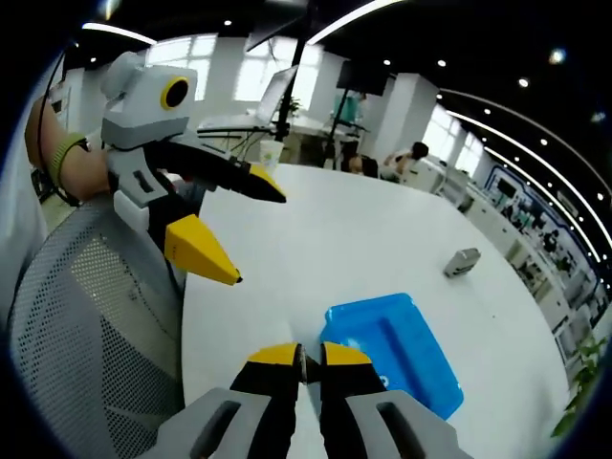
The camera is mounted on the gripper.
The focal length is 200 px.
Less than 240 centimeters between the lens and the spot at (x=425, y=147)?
yes

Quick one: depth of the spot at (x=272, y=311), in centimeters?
23.3 centimeters

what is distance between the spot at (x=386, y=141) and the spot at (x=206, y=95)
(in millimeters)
3606 millimeters

